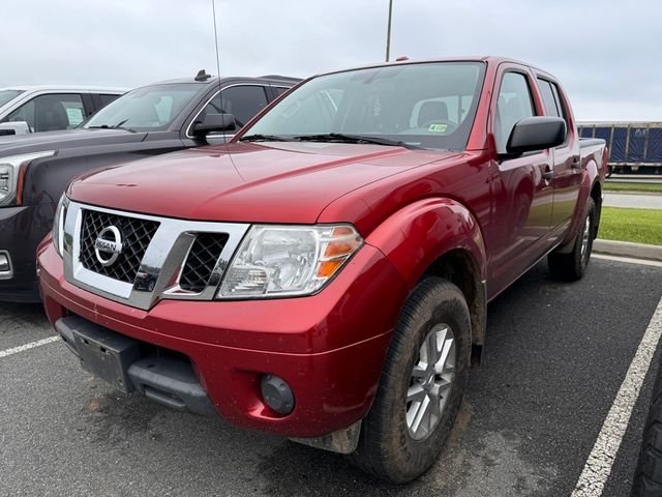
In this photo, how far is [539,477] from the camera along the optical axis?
2.01m

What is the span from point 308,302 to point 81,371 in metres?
2.04

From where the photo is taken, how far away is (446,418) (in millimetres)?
2070

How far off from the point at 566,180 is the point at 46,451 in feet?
11.1

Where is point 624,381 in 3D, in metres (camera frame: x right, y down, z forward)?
(1.58, 0.72, 2.76)

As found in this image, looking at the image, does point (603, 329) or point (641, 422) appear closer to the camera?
point (641, 422)

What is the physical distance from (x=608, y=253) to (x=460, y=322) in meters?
4.29

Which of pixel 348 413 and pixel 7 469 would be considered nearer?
pixel 348 413

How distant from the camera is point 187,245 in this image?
1.61m

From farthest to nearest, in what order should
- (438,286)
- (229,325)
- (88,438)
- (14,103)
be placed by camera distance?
(14,103)
(88,438)
(438,286)
(229,325)

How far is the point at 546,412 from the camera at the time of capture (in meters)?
2.46

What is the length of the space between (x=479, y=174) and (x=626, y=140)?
2666 cm

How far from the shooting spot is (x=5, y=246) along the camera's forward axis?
323cm

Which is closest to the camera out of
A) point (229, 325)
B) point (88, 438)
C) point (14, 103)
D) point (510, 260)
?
point (229, 325)

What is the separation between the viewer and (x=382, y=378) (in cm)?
166

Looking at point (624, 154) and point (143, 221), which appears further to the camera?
point (624, 154)

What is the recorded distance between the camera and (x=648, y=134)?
952 inches

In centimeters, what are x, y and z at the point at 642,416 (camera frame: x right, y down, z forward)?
(147, 79, 241)

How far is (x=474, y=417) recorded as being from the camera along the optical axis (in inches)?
95.7

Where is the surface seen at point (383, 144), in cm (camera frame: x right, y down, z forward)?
(25, -50, 246)

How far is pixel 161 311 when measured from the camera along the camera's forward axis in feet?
5.27

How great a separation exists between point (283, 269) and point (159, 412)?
1381 millimetres

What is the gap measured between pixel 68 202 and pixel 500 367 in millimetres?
2392
